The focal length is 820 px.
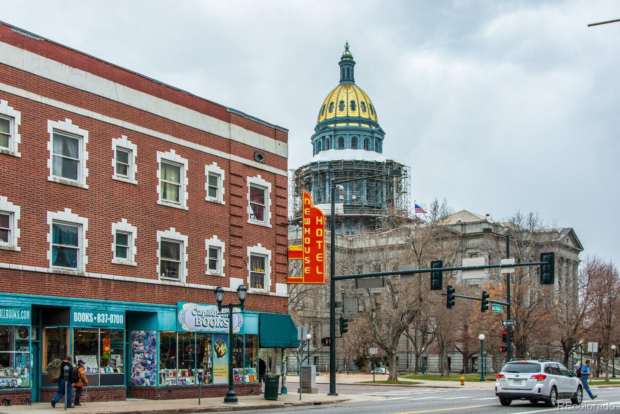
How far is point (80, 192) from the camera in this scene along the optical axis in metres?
28.4

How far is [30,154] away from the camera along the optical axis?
2677cm

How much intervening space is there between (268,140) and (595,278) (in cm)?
4102

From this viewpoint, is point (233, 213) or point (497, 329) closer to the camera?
point (233, 213)

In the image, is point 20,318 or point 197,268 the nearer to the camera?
point 20,318

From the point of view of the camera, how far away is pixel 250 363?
116 feet

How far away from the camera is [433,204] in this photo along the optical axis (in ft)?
206

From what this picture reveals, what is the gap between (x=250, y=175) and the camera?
36344 millimetres

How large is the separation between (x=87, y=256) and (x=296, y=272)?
145 feet

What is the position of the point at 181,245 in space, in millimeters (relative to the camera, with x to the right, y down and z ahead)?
(-5054, 1522, 32531)

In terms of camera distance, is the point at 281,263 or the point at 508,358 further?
the point at 508,358

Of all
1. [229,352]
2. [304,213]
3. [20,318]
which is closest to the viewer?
[20,318]

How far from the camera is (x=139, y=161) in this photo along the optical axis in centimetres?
3095

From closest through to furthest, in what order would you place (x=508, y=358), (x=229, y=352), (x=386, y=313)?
1. (x=229, y=352)
2. (x=508, y=358)
3. (x=386, y=313)

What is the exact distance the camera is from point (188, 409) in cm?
2636

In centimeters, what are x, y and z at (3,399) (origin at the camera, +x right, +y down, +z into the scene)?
(-921, 578, 2478)

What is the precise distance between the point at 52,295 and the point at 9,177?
4.04m

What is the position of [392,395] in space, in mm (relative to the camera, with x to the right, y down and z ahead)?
(4012, 9141, 39969)

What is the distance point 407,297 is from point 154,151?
29.7m

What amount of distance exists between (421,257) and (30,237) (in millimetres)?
37123

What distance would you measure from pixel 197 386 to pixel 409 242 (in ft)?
101

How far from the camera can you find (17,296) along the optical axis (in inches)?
1005

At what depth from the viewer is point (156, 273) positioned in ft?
102
